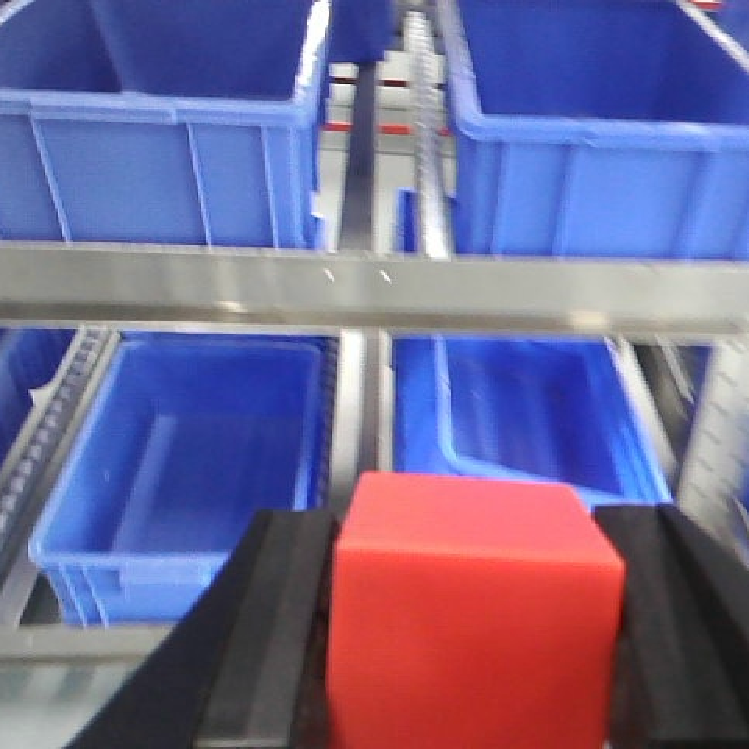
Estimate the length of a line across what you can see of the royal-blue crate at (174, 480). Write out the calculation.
True span ~ 31.8 cm
Edges: (60, 478), (317, 484)
Span in the image = sqrt((317 - 60)**2 + (484 - 478)**2) = 257 px
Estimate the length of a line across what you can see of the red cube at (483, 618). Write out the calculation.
True span ~ 3.3 cm
Edges: (333, 609), (618, 627)
Span in the image = sqrt((618 - 333)**2 + (627 - 609)**2) = 286 px
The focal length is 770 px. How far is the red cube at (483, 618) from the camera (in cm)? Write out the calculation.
Depth = focal length * true span / span in the image = 770 * 3.3 / 286 = 8.9 cm
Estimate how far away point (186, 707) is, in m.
0.069
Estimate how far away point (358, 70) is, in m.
1.269
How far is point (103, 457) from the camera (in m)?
1.112
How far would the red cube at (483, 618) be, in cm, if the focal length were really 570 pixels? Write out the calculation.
Depth = focal length * true span / span in the image = 570 * 3.3 / 286 = 6.6 cm
